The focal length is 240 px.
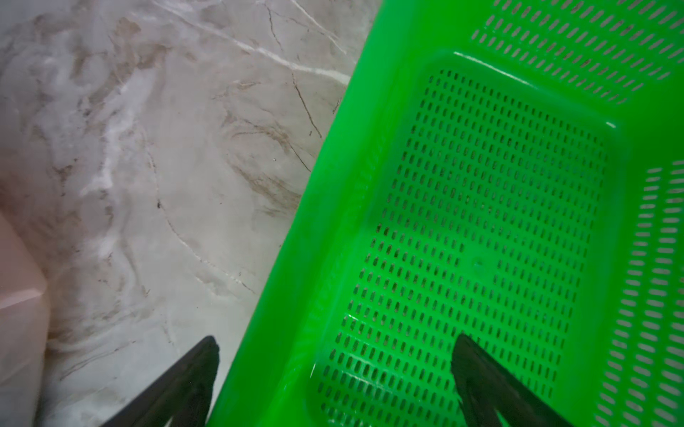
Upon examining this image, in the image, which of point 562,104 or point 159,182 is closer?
point 159,182

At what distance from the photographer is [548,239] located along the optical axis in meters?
0.195

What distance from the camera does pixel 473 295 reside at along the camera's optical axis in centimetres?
18.5

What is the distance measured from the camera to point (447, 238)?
19.0cm

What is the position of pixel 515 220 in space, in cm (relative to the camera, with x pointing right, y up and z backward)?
(14.5, -0.7, -19.3)

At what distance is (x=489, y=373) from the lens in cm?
7.3

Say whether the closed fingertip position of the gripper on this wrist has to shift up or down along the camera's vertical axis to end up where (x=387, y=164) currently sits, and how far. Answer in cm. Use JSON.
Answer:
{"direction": "up", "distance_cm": 8.6}

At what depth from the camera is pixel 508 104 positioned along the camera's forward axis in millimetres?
202

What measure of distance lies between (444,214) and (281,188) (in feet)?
0.431

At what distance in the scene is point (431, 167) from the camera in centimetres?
19.3

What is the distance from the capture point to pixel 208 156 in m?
0.189

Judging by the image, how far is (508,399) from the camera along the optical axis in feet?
0.213

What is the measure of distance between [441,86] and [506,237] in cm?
12.8

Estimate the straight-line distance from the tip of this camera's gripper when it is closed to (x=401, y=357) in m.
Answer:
0.109

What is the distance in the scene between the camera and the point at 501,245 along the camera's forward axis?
0.624ft

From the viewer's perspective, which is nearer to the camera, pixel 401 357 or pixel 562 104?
pixel 401 357

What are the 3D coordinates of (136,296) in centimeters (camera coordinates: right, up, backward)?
(-14.7, -5.9, -17.5)

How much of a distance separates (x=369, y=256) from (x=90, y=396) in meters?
0.217

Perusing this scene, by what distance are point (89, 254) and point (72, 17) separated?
0.600 feet

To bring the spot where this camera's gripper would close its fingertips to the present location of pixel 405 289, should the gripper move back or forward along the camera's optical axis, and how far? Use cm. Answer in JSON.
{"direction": "forward", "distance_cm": 8.9}

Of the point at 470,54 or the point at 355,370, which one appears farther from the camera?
the point at 470,54

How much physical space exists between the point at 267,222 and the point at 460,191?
15.6 cm

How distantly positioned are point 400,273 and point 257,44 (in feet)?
0.699

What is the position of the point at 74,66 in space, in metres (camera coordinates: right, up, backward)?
(-0.210, 0.109, -0.191)

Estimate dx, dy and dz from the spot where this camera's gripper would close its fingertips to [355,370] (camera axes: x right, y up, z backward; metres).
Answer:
(0.015, -0.060, -0.082)
